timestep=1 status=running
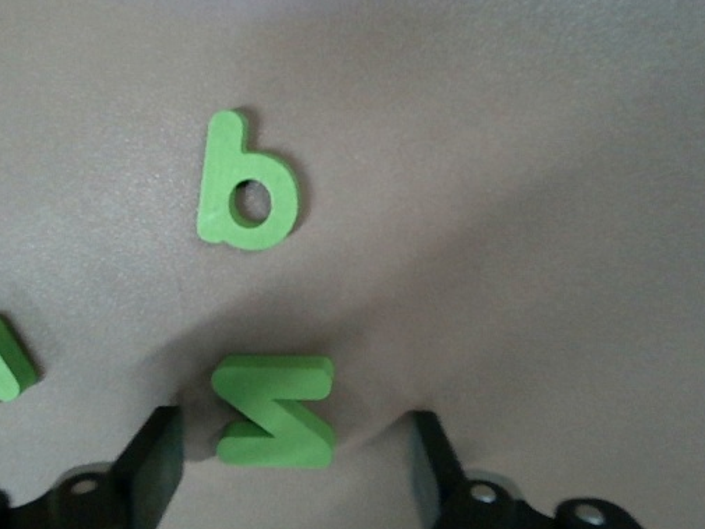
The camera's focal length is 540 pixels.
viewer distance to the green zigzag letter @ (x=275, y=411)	14.4 cm
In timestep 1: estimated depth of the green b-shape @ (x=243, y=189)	13.6 cm
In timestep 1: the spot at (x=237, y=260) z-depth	14.2 cm
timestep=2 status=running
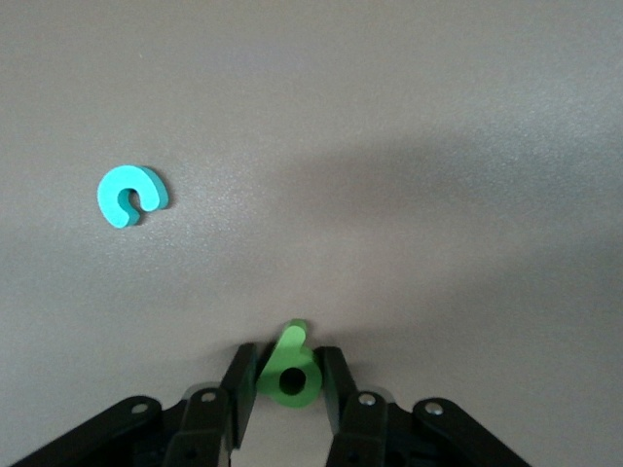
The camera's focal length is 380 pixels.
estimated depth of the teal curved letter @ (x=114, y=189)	14.6 cm
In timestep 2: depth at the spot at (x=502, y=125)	14.2 cm
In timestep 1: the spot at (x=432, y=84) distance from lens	12.9 cm
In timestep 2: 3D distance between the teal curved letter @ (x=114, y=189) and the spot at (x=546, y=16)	17.5 cm
